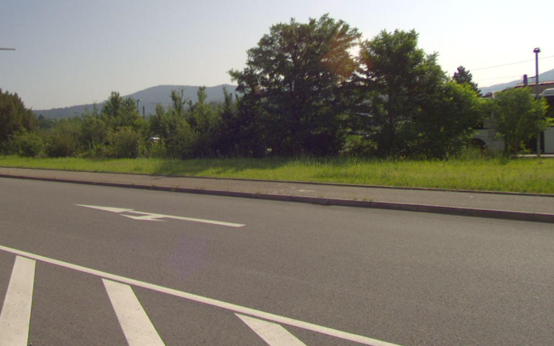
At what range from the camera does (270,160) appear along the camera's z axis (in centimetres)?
2068

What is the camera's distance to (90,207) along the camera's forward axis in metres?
10.6

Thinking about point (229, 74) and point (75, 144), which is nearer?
point (229, 74)

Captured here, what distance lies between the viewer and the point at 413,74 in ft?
68.9

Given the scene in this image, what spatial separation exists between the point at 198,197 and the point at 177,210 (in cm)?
254

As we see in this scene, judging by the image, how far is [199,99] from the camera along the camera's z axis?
90.3 feet

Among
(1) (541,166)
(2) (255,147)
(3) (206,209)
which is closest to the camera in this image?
(3) (206,209)

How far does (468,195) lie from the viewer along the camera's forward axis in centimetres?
1113

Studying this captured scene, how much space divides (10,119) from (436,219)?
34.9m

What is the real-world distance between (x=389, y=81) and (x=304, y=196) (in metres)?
10.9

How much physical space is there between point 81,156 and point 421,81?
20422 mm

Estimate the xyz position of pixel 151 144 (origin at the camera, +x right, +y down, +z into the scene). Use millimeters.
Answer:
(-8782, -1907, 31963)

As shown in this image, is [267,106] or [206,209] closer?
[206,209]

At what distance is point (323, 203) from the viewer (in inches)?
448

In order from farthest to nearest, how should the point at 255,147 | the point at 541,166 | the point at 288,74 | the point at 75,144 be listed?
the point at 75,144 → the point at 255,147 → the point at 288,74 → the point at 541,166

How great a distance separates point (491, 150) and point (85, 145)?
23901 millimetres

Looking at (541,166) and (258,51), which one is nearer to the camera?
(541,166)

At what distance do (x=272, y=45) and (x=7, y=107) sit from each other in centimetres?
2435

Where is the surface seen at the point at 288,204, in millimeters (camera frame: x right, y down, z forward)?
(251, 731, 11521)

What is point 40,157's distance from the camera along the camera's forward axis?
29.5m

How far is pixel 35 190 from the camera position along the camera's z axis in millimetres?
15162

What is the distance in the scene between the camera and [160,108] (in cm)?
3179

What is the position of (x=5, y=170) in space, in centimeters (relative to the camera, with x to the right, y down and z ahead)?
(-1512, -6, 2436)
